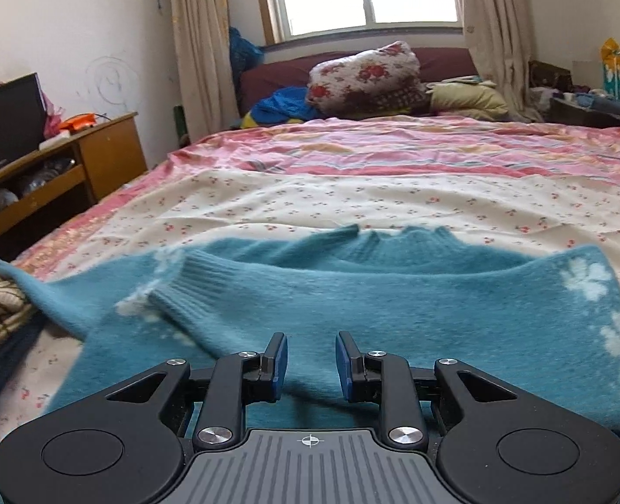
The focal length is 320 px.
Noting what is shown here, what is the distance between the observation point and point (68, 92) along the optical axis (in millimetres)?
1309

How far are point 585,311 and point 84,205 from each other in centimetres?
152.5

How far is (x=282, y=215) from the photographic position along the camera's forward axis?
1.441 feet

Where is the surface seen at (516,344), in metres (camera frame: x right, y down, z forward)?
(0.127, 0.056, 0.165)

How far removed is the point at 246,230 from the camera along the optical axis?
16.18 inches

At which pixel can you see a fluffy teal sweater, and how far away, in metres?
(398,309), 0.221 metres

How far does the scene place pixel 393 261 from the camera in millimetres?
289

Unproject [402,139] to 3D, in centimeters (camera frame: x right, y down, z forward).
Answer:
(22.7, -27.7, 74.6)

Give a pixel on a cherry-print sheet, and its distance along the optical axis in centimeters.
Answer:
(355, 196), 46.5 centimeters

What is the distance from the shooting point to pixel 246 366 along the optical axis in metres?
0.092

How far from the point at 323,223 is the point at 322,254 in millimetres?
101

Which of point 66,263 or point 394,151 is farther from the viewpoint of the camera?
point 394,151

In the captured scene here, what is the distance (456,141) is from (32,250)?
1.035 metres

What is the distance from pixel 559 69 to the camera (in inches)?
50.39

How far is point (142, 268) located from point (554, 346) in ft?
1.271

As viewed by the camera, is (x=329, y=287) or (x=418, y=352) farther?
(x=329, y=287)

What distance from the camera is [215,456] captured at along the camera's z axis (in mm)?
49

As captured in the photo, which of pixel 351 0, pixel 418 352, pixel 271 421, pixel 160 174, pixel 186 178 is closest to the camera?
pixel 271 421

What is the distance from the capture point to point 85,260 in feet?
1.445
